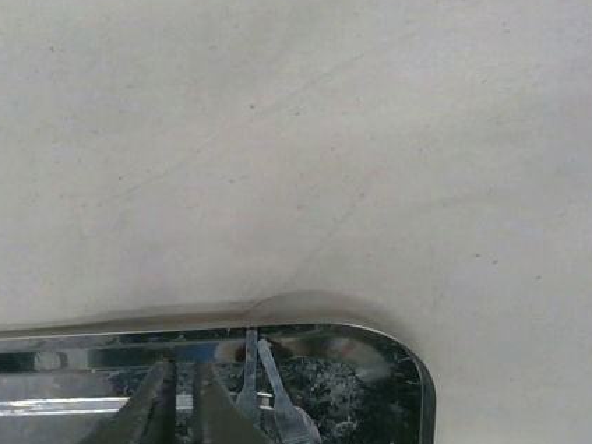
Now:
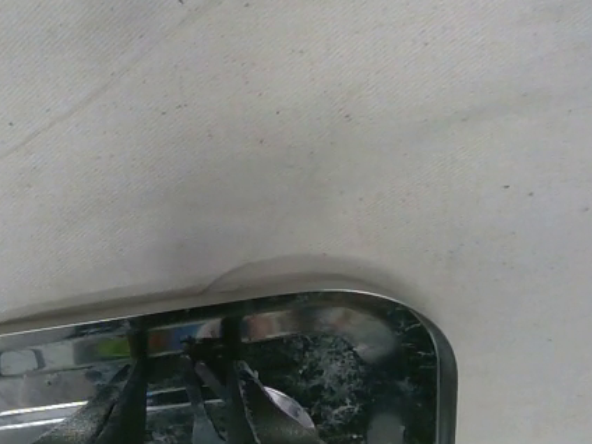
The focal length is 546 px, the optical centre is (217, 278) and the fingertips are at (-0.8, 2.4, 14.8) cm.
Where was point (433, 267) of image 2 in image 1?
[421, 311]
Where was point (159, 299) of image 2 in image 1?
[210, 317]
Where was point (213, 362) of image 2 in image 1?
[245, 374]
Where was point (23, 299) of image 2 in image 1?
[106, 307]
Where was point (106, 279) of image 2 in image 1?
[172, 297]
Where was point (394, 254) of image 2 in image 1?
[391, 300]
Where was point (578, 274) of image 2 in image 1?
[533, 327]
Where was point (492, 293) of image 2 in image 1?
[466, 337]
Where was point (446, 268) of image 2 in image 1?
[431, 313]
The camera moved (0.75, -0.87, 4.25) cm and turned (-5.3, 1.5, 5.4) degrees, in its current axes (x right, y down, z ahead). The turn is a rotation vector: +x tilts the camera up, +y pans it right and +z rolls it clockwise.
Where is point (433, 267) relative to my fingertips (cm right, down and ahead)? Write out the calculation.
Match in image 1: (421, 311)
Lens distortion: small
Without the rotation = (421, 311) rotated by (5.3, -1.5, -5.4) degrees = (405, 242)
Disparity in x = 405 − 433 = -28 px
Pixels from centre = 405 − 217 = 188 px
Depth = (focal length × move right − pixels from centre × move ahead) ÷ disparity = (546 × 0.75 − 188 × 4.25) ÷ (-28) = (409.5 − 799) ÷ (-28) = -389.5 ÷ (-28) = 13.9 cm
Right of the camera = (x − centre x) × depth ÷ focal length = (433 − 217) × 13.9 ÷ 546 = 5.5 cm
Down from the camera = (y − centre y) × depth ÷ focal length = (267 − 278) × 13.9 ÷ 546 = -0.3 cm
Offset = (right, down, depth) − fingertips = (5.5, -0.3, 13.9) − (-0.8, 2.4, 14.8) = (6.3, -2.7, -0.9) cm
If I closed now, would that point be between the fingertips? no
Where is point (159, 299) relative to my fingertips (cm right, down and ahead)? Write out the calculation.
Match in image 1: (210, 317)
Lens distortion: small
Without the rotation = (210, 317) rotated by (5.3, -1.5, -5.4) degrees = (197, 268)
Disparity in x = 197 − 159 = 38 px
Pixels from centre = 197 − 217 = -20 px
Depth = (focal length × move right − pixels from centre × move ahead) ÷ disparity = (546 × 0.75 − (-20) × 4.25) ÷ 38 = (409.5 − (-85)) ÷ 38 = 494.5 ÷ 38 = 13.0 cm
Right of the camera = (x − centre x) × depth ÷ focal length = (159 − 217) × 13.0 ÷ 546 = -1.4 cm
Down from the camera = (y − centre y) × depth ÷ focal length = (299 − 278) × 13.0 ÷ 546 = 0.5 cm
Offset = (right, down, depth) − fingertips = (-1.4, 0.5, 13.0) − (-0.8, 2.4, 14.8) = (-0.6, -1.9, -1.8) cm
If I closed now, would that point be between the fingertips? no
